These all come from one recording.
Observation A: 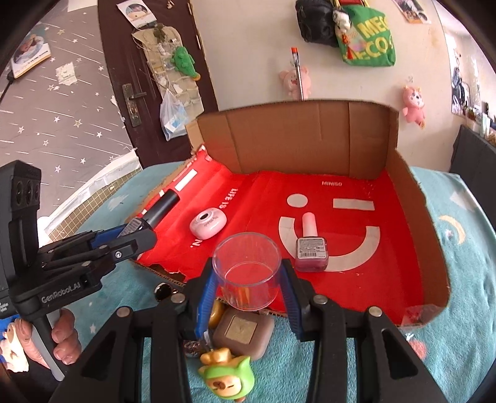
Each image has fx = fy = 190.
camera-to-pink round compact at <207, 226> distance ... 25cm
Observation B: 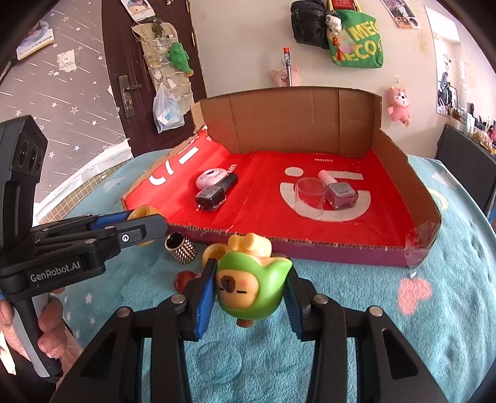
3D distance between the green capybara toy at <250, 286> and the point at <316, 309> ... 3cm
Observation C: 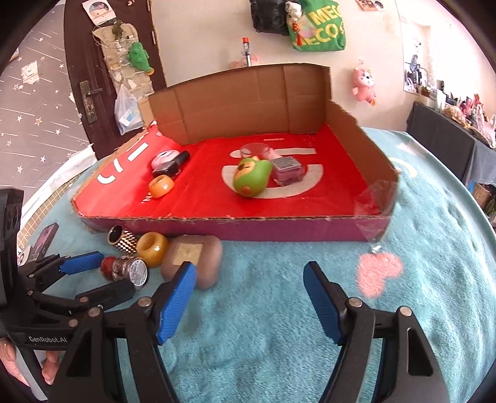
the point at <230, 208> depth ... 20cm
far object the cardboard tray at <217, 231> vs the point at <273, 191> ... the point at <273, 191>
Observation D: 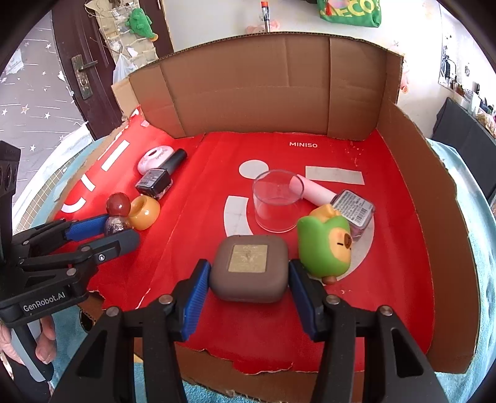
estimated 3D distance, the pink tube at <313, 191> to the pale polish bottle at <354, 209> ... 4cm
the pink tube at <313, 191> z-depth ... 15cm
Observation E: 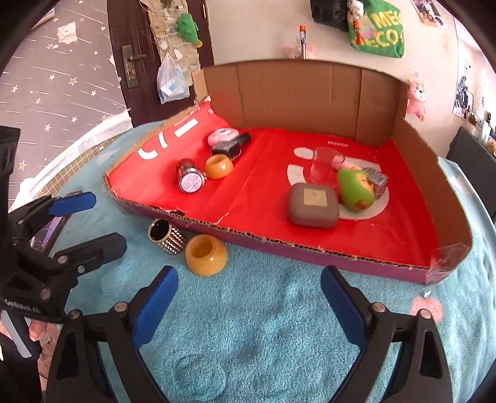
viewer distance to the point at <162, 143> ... 25cm
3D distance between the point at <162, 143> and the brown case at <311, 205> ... 23cm
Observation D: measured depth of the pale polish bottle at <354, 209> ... 13cm
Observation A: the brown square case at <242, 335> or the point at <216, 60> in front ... the brown square case at <242, 335>
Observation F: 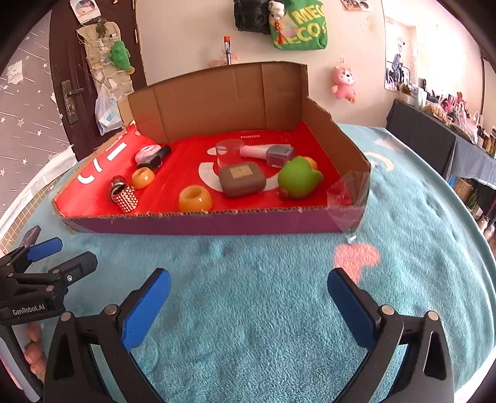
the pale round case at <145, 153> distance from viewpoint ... 28cm
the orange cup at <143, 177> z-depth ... 24cm
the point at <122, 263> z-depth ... 16cm
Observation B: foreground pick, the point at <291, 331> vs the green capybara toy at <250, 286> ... the green capybara toy at <250, 286>
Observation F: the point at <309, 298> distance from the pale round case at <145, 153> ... 32cm
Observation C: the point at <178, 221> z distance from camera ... 14cm
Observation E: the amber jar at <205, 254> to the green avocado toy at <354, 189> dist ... 15cm
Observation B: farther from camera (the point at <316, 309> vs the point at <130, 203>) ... the point at <130, 203>
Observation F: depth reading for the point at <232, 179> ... 20cm
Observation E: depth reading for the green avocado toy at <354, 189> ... 16cm
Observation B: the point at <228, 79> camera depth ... 116cm
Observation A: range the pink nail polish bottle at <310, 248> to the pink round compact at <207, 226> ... 13cm
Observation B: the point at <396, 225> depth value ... 17cm
